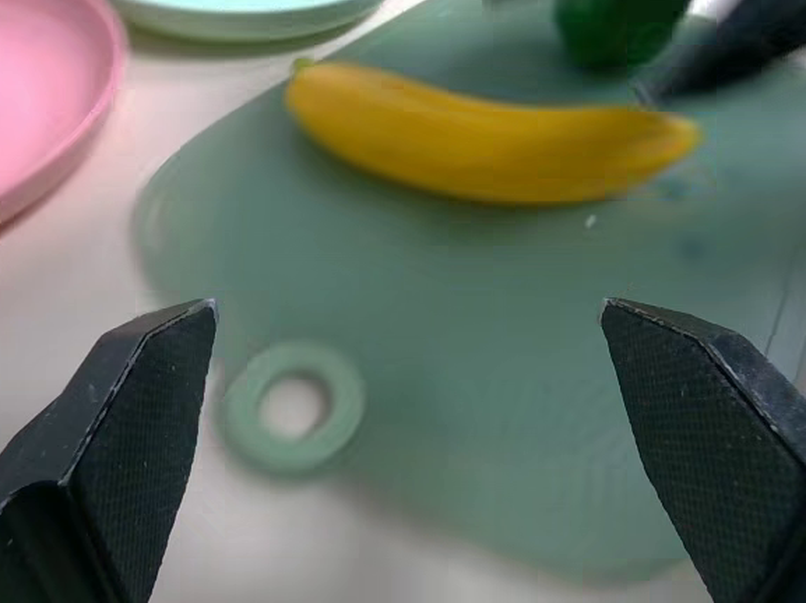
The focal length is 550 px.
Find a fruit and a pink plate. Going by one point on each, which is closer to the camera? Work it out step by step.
Fruit: at (422, 136), depth ≈ 18.9 cm
Pink plate: at (18, 50), depth ≈ 24.5 cm
Depths: 18.9 < 24.5
Closer: fruit
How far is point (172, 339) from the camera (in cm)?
8.2
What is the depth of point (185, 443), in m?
0.08
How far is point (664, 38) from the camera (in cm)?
24.5
